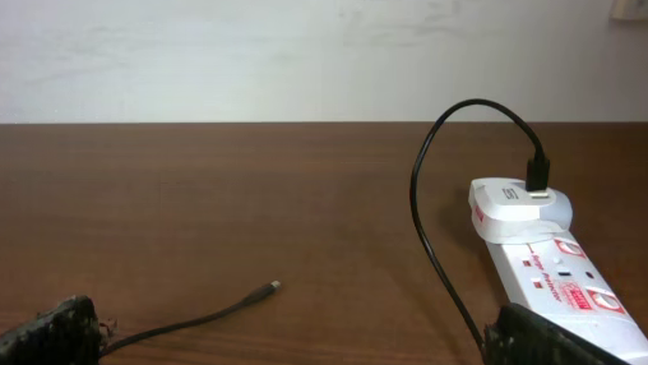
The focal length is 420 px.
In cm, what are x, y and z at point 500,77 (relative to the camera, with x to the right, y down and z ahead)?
(24.5, -14.7, 58.6)

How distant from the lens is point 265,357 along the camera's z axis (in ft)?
0.93

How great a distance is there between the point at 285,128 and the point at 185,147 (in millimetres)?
147

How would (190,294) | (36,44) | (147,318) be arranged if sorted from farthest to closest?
(36,44)
(190,294)
(147,318)

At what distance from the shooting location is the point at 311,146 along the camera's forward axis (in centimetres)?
56.0

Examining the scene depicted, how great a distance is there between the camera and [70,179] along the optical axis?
1.632 ft

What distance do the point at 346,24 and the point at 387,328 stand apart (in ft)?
1.34

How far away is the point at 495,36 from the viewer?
55.8 cm

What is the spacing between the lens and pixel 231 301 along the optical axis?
1.075 feet

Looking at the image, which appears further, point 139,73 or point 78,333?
point 139,73

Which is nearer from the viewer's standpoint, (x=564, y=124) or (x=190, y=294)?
(x=190, y=294)

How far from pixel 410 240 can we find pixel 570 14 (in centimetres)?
38.9

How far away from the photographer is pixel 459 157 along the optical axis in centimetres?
52.7

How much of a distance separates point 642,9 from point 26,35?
0.84 m

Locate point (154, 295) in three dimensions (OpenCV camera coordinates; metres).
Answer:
(-0.138, 0.092, 0.333)

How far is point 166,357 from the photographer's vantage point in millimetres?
285

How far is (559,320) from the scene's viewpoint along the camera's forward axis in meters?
0.28

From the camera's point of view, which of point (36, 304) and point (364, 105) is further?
point (364, 105)

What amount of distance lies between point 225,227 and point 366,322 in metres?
0.17

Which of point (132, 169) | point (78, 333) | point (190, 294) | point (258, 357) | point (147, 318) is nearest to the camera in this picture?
point (78, 333)

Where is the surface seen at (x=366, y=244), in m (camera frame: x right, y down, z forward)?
(0.039, 0.056, 0.386)

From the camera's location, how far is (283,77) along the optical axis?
0.60m

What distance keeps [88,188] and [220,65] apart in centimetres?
24.8
